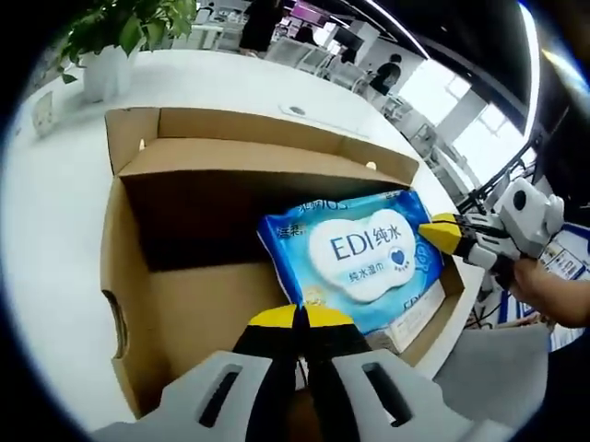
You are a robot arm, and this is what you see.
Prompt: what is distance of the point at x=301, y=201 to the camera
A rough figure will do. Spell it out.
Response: one hundred fifty-seven millimetres

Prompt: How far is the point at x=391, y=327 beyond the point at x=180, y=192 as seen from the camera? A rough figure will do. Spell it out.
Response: twenty-four millimetres

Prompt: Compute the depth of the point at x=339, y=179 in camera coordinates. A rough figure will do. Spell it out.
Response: one hundred fifty-five millimetres

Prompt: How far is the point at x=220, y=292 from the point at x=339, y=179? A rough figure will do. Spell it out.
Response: one hundred thirty-seven millimetres

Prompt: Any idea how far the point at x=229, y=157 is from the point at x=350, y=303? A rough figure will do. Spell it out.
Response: one hundred forty-two millimetres

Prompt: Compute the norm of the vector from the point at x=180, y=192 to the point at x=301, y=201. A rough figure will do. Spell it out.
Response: ninety-two millimetres

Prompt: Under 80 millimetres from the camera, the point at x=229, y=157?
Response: no

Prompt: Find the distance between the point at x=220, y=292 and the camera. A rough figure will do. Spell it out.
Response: one hundred forty-five millimetres

